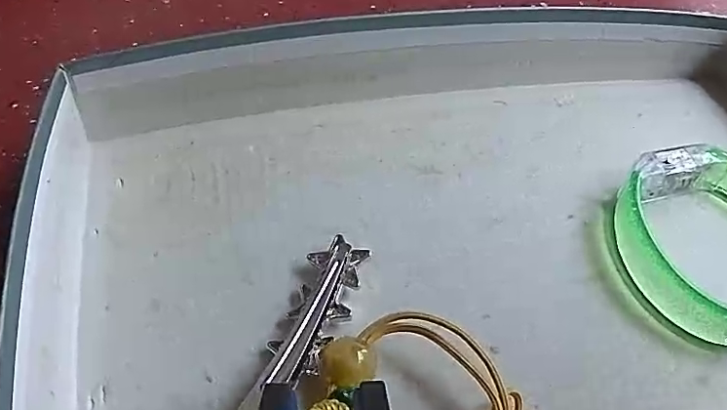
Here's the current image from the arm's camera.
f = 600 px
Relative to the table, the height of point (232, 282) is 0.0 cm.
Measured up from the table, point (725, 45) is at 2.2 cm.
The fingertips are 2.1 cm off the table.
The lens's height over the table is 14.7 cm.
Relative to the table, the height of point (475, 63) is 1.6 cm.
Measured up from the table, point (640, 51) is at 1.8 cm.
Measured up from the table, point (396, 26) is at 3.3 cm.
